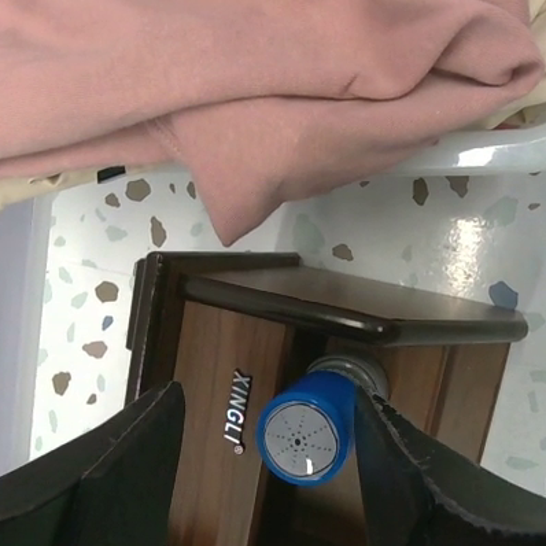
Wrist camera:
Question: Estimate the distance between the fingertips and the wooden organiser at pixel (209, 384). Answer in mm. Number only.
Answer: 41

